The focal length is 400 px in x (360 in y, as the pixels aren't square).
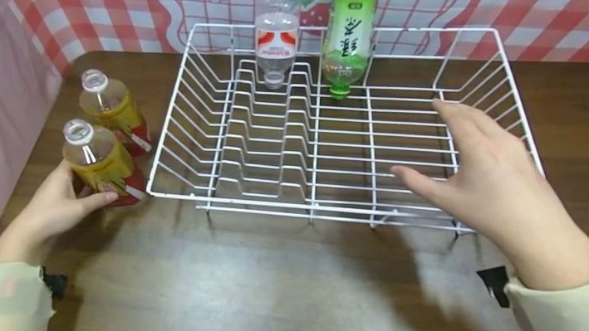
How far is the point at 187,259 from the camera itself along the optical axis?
533mm

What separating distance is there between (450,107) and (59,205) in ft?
1.419

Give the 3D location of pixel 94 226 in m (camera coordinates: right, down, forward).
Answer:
(-0.289, 0.099, 0.550)

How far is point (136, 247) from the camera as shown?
53.5cm

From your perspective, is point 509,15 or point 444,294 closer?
point 444,294

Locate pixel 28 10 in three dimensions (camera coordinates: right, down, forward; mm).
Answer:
(-410, -267, 557)

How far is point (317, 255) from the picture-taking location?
0.552 m

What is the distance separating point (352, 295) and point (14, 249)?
0.402 metres

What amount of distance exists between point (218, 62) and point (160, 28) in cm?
12.1

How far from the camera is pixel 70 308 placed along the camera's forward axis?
1.592 feet

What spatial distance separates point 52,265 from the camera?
20.33 inches

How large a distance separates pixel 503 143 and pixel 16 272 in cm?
48.6

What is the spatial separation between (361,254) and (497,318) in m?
0.166

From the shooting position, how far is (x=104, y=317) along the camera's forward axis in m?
0.486

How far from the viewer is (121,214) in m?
0.564

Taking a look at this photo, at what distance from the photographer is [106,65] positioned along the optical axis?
0.718 metres

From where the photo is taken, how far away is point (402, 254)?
22.16 inches

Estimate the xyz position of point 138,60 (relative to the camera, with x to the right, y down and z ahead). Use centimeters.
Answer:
(-30.0, -22.5, 73.2)

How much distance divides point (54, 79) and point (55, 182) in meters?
0.315
